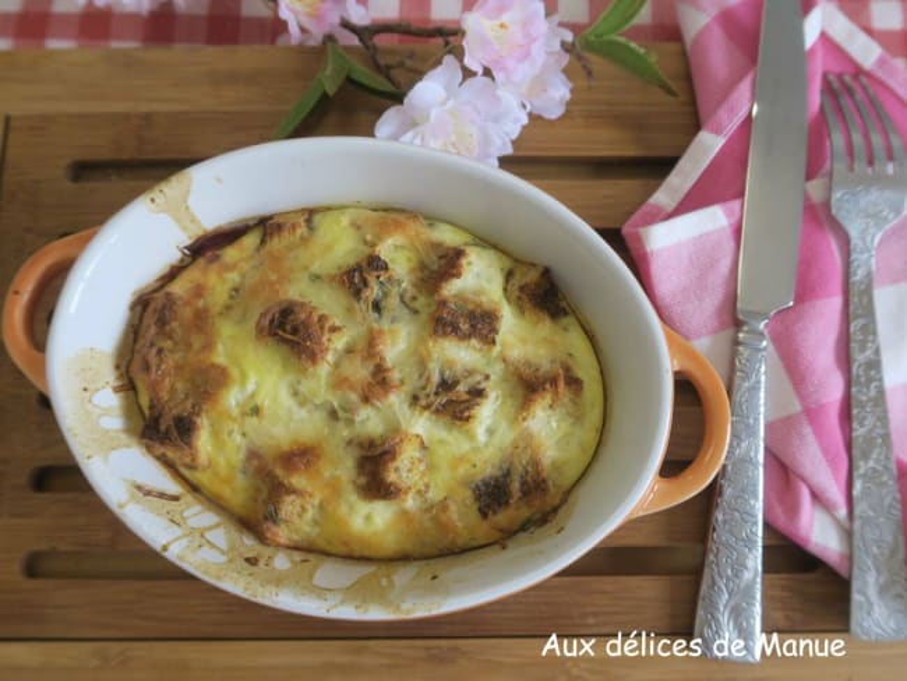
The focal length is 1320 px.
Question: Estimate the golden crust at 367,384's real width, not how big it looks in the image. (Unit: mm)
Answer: 102 mm

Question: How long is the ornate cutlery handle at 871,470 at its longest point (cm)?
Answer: 12.6 cm

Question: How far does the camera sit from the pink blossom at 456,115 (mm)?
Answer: 416 mm

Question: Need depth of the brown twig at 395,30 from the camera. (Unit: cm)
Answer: 45.1 cm

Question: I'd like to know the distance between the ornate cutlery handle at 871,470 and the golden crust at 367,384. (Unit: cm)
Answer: 16.2 cm

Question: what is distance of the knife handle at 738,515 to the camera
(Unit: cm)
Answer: 40.7 cm

